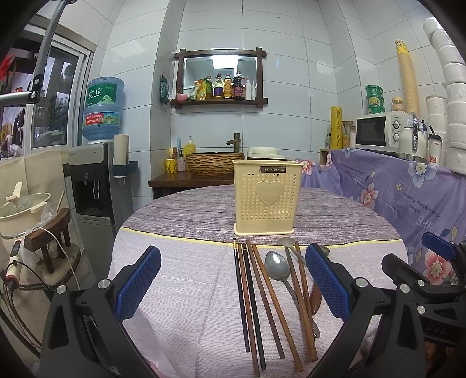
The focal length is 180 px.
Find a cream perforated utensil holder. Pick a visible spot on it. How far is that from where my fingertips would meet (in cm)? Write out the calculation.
Where the fingertips would meet: at (233, 241), depth: about 13.1 cm
Cream perforated utensil holder: at (267, 187), depth: about 34.3 cm
Ahead = object depth - fingertip depth = 34.3 - 13.1 = 21.2 cm
Right of the fingertips: about 6.7 cm
Down from the fingertips: about -5.0 cm
Total distance = sqrt(ahead^2 + right^2 + down^2) = sqrt(21.2^2 + 6.7^2 + (-5.0)^2) = 22.8 cm
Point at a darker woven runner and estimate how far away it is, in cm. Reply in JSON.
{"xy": [327, 218], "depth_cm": 44.5}
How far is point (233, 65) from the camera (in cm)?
122.1
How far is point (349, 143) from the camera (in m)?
1.120
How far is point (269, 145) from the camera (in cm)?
140.1
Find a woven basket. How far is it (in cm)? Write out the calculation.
Position in the image: (203, 163)
Edges: (215, 152), (215, 175)
Span in pixels = 175 - 152 = 23 px
True span: about 13.4 cm
Distance = focal length * true span / span in pixels = 180 * 13.4 / 23 = 104.9 cm
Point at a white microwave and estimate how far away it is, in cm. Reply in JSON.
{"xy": [379, 131], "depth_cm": 76.1}
